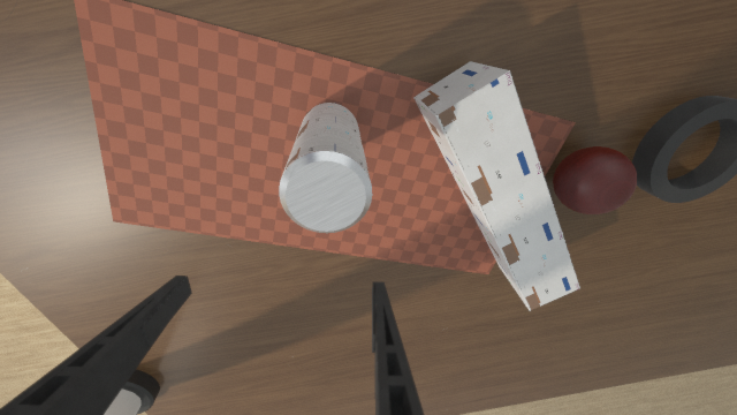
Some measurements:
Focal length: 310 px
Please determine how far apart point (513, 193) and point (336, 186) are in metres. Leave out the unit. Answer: 0.162
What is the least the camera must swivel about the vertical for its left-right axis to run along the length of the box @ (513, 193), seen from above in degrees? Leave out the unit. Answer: 59
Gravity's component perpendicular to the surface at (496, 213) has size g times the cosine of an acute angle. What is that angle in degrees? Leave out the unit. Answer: 0
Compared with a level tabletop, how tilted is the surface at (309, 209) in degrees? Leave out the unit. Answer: 0
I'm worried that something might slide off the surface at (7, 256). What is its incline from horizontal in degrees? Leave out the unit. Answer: 0
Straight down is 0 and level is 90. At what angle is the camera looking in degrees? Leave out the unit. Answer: 31
